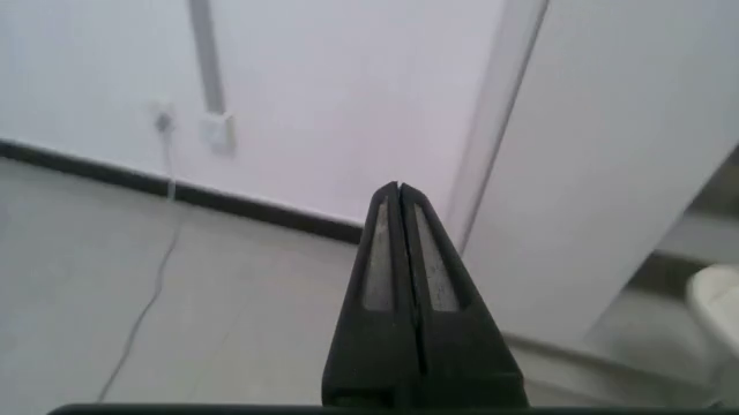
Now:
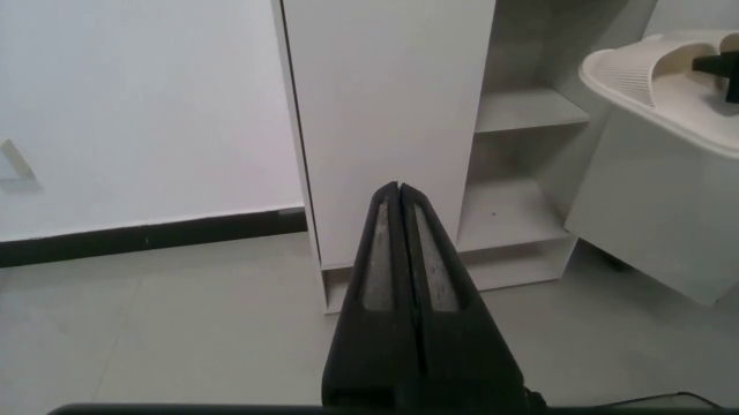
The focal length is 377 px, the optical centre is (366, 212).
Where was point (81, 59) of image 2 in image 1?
[304, 66]
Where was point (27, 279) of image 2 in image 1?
[204, 220]
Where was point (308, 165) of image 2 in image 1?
[476, 222]
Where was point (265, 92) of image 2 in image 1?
[442, 127]
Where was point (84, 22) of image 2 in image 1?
[317, 38]
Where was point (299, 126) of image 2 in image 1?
[483, 190]
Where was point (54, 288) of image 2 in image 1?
[221, 235]
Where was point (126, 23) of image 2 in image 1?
[349, 45]
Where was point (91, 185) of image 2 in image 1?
[273, 163]
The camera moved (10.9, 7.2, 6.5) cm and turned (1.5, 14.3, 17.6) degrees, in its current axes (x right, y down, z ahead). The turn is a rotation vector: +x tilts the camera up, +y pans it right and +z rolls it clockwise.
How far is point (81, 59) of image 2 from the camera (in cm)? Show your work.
Match in image 1: (304, 66)
Lens distortion: small
Without the rotation = (304, 66) rotated by (-1.5, -14.3, -17.6) degrees = (159, 107)
Parallax in x = 159 − 81 = 78 px
Pixels from centre = 159 − 366 = -207 px
Depth = (focal length × move right − pixels from centre × move ahead) ÷ parallax = (377 × 10.9 − (-207) × 6.5) ÷ 78 = (4109.3 − (-1345.5)) ÷ 78 = 5454.8 ÷ 78 = 69.9 cm
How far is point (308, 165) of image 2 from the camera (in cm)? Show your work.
Match in image 1: (476, 222)
Lens distortion: small
Without the rotation = (476, 222) rotated by (-1.5, -14.3, -17.6) degrees = (380, 213)
Parallax in x = 380 − 308 = 72 px
Pixels from centre = 380 − 366 = 14 px
Depth = (focal length × move right − pixels from centre × move ahead) ÷ parallax = (377 × 10.9 − 14 × 6.5) ÷ 72 = (4109.3 − 91) ÷ 72 = 4018.3 ÷ 72 = 55.8 cm
